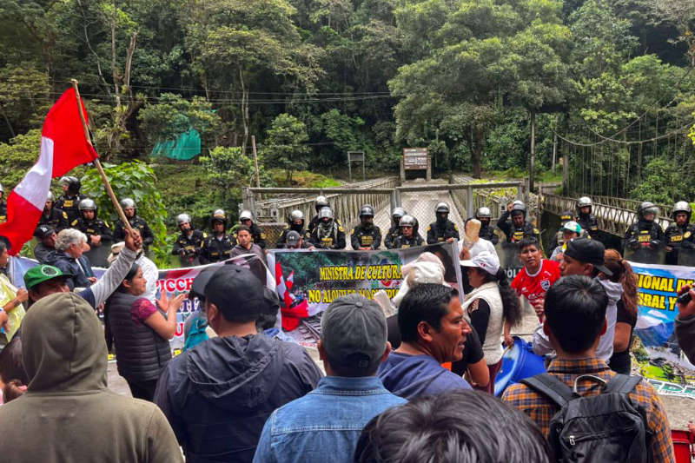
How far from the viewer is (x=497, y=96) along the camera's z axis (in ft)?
99.9

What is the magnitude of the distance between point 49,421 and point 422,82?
3239cm

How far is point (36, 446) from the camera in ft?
5.54

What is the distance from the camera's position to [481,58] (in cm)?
2956

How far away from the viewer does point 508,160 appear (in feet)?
147

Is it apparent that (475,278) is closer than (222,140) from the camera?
Yes

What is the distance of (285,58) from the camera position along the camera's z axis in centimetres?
4006

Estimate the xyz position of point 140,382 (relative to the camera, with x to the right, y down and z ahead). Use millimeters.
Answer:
(-1416, 1033, 3686)

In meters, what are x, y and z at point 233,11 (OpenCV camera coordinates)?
(-8.03, -15.45, 37.91)

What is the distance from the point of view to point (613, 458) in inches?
69.3

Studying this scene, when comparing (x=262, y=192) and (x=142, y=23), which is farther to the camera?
(x=142, y=23)

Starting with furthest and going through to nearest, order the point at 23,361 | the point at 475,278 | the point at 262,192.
the point at 262,192 → the point at 475,278 → the point at 23,361

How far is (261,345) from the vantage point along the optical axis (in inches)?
94.9

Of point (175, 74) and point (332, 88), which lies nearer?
point (175, 74)

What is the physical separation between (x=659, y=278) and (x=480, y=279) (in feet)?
10.8

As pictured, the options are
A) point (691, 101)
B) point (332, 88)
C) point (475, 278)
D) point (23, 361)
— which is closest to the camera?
point (23, 361)

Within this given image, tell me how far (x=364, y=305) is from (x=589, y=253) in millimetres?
2345

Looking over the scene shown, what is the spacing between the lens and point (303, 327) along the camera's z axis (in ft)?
23.5

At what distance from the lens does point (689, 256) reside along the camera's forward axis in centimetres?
877

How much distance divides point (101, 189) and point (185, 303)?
4.28m

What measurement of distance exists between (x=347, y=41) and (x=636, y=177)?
2877cm

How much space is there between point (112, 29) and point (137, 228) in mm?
27259

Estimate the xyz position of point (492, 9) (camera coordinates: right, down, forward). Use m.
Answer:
(8.73, -13.37, 32.53)
